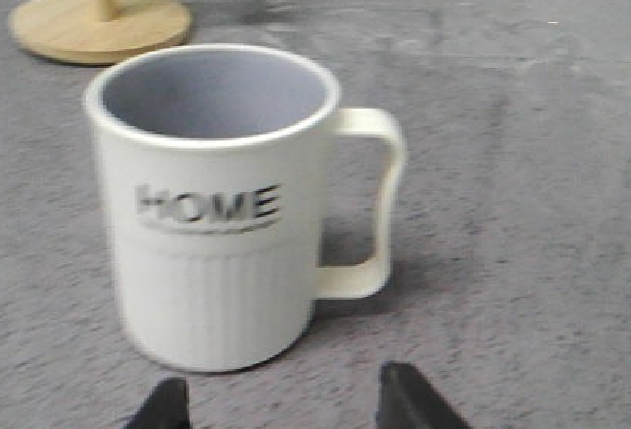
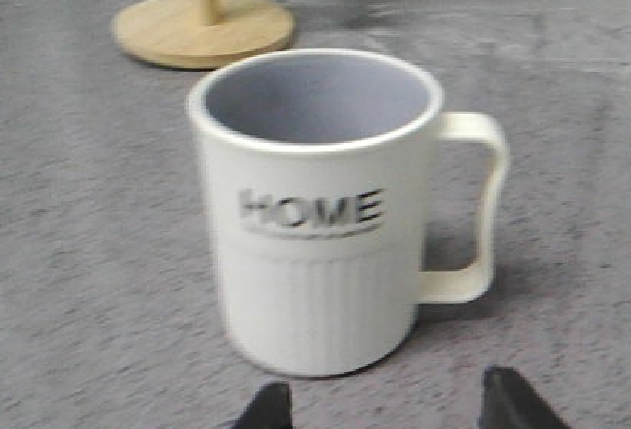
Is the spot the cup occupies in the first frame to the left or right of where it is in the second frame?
Left
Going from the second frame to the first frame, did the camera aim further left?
No
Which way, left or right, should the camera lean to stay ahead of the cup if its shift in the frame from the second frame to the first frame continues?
Left
